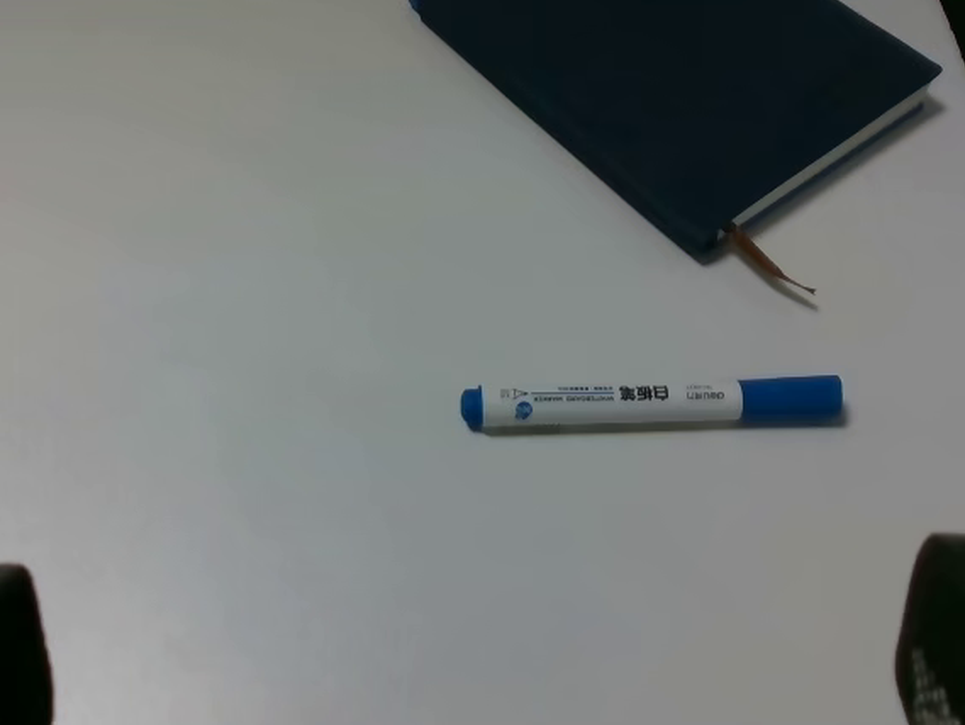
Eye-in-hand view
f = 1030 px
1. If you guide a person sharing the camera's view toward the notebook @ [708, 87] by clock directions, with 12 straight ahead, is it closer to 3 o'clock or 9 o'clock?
3 o'clock
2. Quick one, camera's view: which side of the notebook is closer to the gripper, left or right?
left
